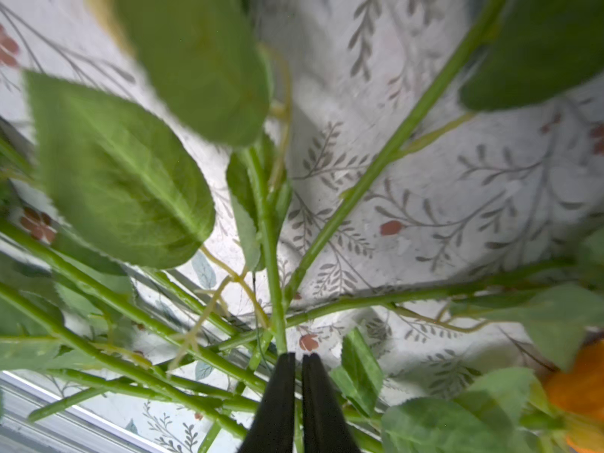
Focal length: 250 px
Depth to the spot at column 358, row 284, please. I need it in centimeters.
13.7 cm.
Where along the depth axis is the spot at column 60, row 57, counting from the camera in centimeters?
9.9 cm.
What's the spatial distance between the spot at column 68, row 266 and the spot at column 125, row 290 in centimeters?
2.7 cm.
Range to the spot at column 60, row 367 in centimeters?
14.2 cm.
How far into the scene is the spot at column 68, row 266, counting from the camera in centimeters?
12.3 cm.
Compute the depth of the spot at column 394, row 201 in camera coordinates. I need it in centimeters.
11.9 cm.
